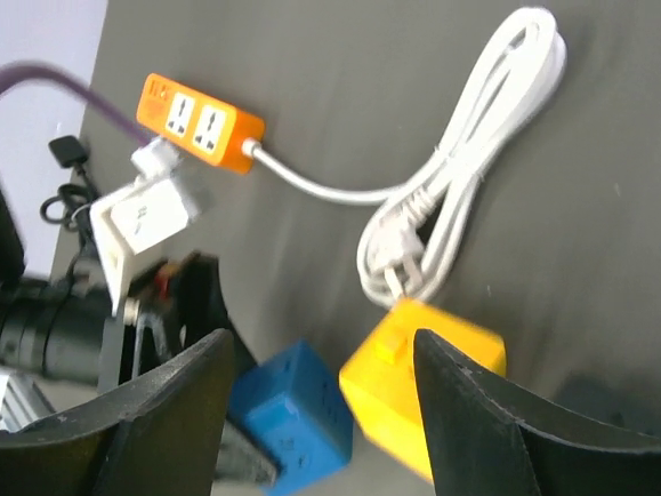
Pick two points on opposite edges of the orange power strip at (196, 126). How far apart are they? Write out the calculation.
Actual size ≈ 4.9 cm
Edge pixels: (187, 150), (209, 96)
Size in the image = √((209 - 187)² + (150 - 96)²) = 58 px
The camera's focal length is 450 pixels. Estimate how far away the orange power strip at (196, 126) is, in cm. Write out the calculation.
Distance from the camera = focal length × actual size / size in the image = 450 × 4.9 / 58 = 38.0 cm
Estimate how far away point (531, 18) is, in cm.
21.8
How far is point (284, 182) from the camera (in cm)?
35.6
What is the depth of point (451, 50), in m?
0.28
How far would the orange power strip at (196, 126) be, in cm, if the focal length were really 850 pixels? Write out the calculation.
Distance from the camera = focal length × actual size / size in the image = 850 × 4.9 / 58 = 71.8 cm
